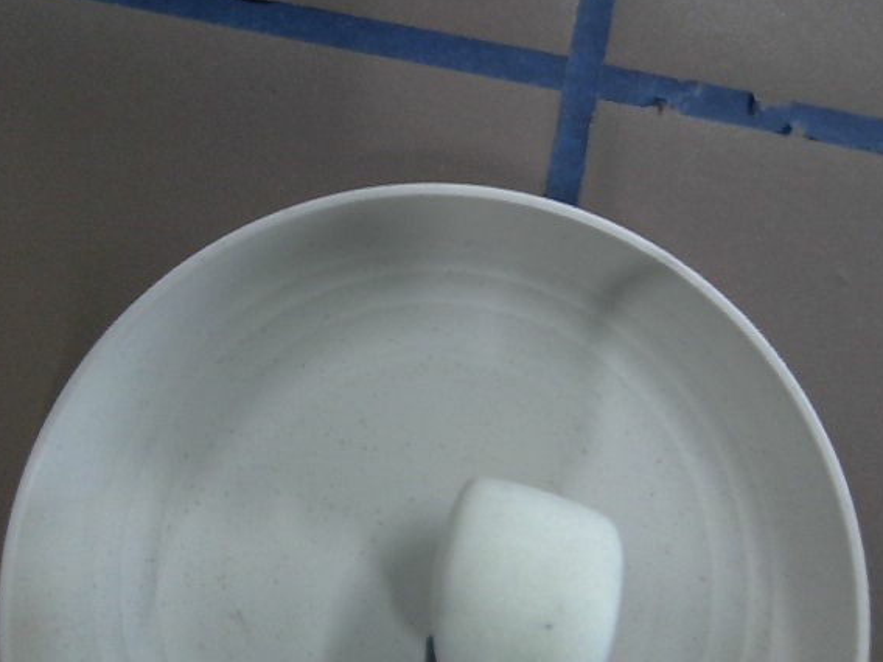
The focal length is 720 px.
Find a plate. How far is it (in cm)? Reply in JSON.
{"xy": [252, 460], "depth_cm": 18.9}
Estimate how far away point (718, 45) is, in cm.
20.1
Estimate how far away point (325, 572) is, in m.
0.188
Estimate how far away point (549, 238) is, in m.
0.176
